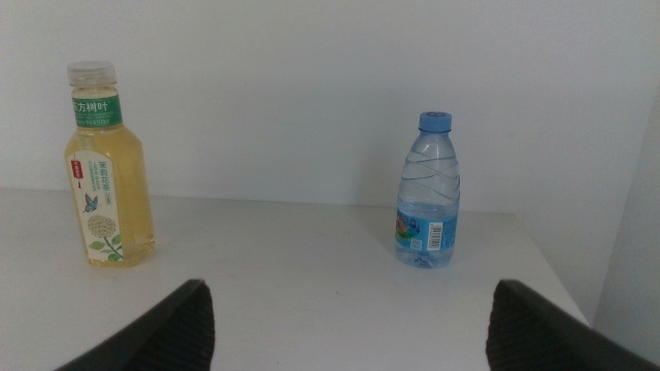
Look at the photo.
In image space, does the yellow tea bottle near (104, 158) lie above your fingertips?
Yes

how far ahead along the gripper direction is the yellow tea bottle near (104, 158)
32.1 cm

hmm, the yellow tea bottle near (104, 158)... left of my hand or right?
Left

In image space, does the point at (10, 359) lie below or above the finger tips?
Below

